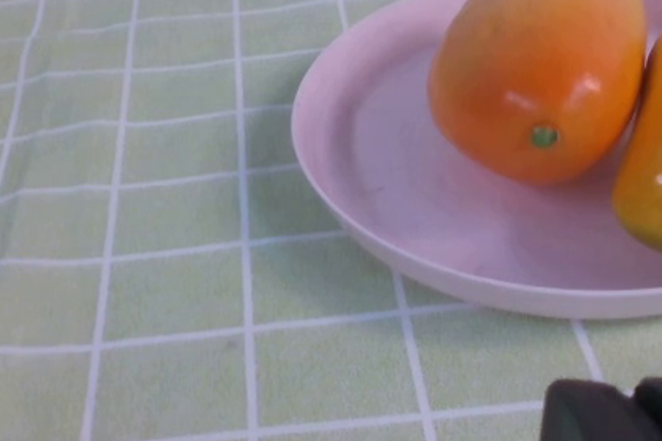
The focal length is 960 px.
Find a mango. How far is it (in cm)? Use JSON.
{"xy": [534, 78], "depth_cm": 27.5}
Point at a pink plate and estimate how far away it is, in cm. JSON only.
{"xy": [496, 243], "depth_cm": 30.6}
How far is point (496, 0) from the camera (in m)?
0.30
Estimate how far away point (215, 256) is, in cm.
32.4
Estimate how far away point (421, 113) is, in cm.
36.3
